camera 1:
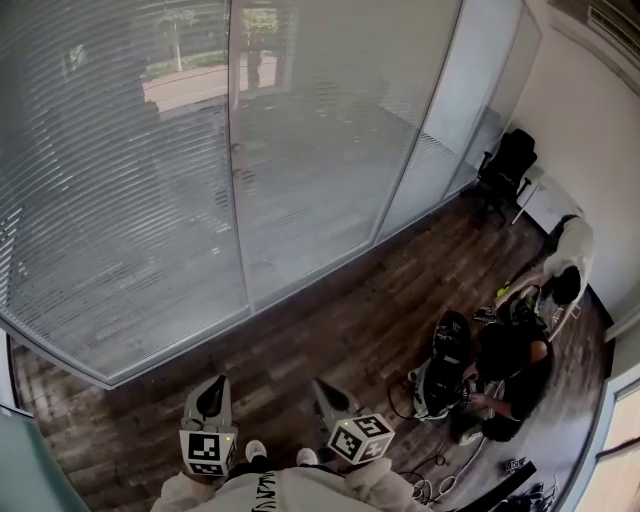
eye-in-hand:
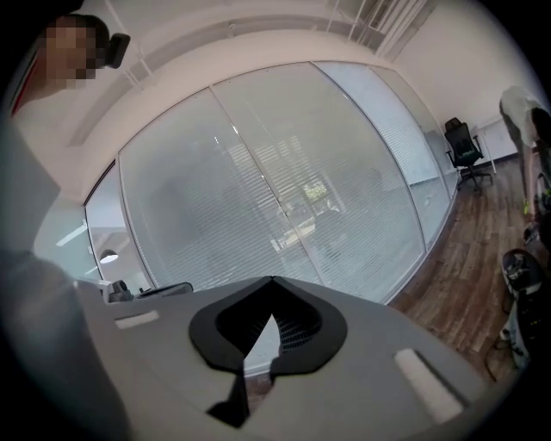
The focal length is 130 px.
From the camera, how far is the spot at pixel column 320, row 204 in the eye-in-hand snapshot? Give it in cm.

It's about 66.2 cm away.

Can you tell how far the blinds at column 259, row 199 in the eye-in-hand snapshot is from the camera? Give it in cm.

Close to 64.6 cm.

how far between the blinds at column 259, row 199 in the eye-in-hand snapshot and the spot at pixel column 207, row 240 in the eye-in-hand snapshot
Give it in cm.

Close to 34.9 cm.

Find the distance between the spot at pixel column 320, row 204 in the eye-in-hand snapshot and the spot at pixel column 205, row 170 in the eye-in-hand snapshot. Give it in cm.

I'd say 65.0 cm.

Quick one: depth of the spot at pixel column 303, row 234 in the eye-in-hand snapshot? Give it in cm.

65.2 cm from the camera.

